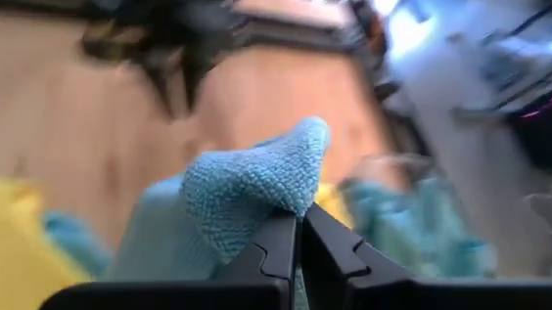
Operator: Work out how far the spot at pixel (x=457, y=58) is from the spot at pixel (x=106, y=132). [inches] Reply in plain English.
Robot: Just about 123.2 inches.
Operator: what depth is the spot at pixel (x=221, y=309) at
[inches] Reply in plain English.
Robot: 1.4 inches from the camera.
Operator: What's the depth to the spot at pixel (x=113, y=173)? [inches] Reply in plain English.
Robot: I'd estimate 15.9 inches.
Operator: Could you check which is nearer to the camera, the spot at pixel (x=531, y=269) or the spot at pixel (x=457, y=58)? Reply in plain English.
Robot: the spot at pixel (x=531, y=269)
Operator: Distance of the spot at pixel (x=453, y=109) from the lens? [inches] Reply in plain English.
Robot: 96.3 inches or so.
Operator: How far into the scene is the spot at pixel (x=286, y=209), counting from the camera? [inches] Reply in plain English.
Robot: Maybe 3.8 inches.
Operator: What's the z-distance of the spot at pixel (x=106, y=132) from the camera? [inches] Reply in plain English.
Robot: It's 16.7 inches away.
